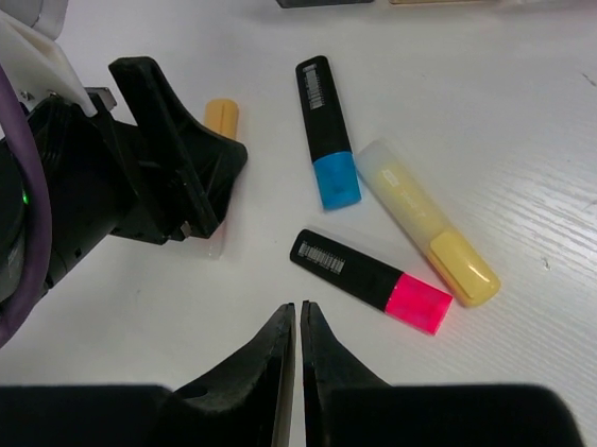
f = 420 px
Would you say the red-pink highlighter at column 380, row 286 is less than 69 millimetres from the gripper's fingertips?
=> No
